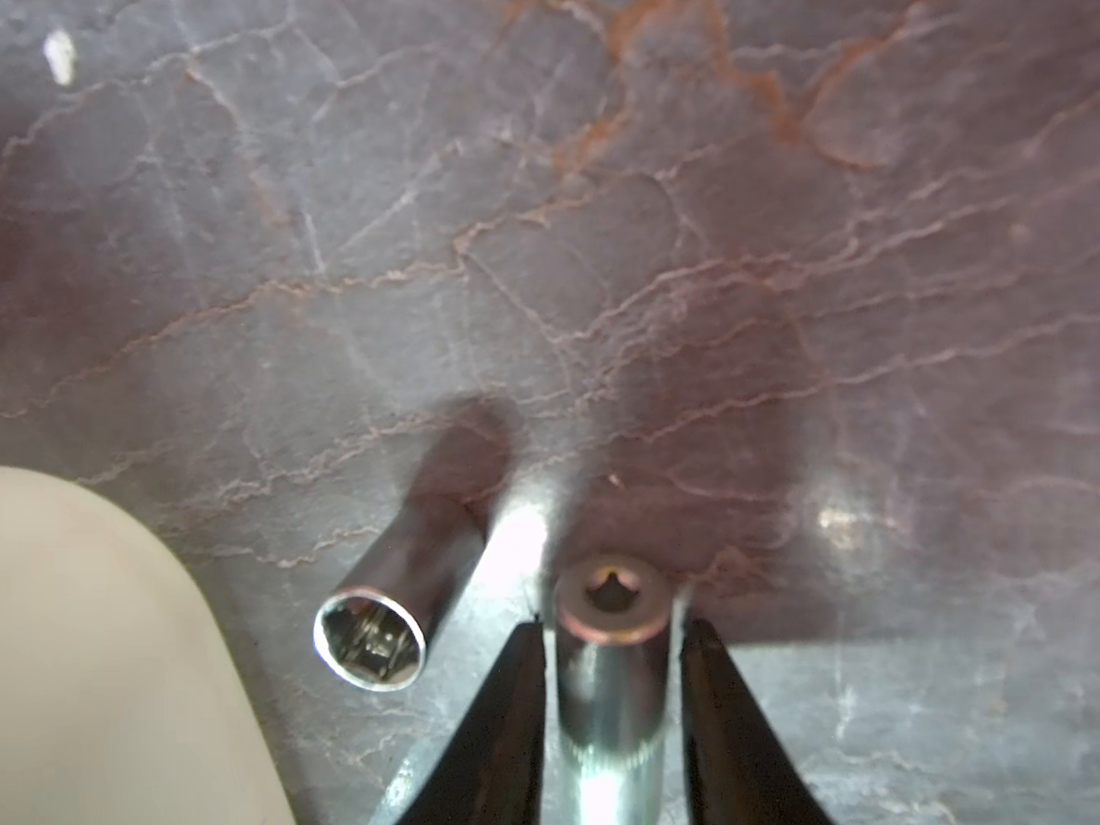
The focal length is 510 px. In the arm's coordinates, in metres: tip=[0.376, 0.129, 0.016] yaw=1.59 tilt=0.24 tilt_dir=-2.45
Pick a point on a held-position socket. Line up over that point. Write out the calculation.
Held-position socket: at (611, 707)
Going straight down, the gripper lands at: (608, 657)
Gap right in the image ≈ 0.003 m
Gap up in the image ≈ 0.002 m
Image right, in the arm's axes = (cos(yaw), sin(yaw)) = (cos(1.59), sin(1.59)) = (-0.019, 1.000)
Image up, in the arm's axes = (-sin(yaw), cos(yaw)) = (-1.000, -0.019)
Move = gap right * image right + gap up * image up = 0.003 * (-0.019, 1.000) + 0.002 * (-1.000, -0.019) = (-0.002, 0.003) m
Target = tip + move = (0.376, 0.129) + (-0.002, 0.003) = (0.374, 0.132) m
Distance to move = sqrt((-0.002)^2 + 0.003^2) = 0.004 m
Lined up already (within 0.02 m)? 0.004 < 0.02, so yes
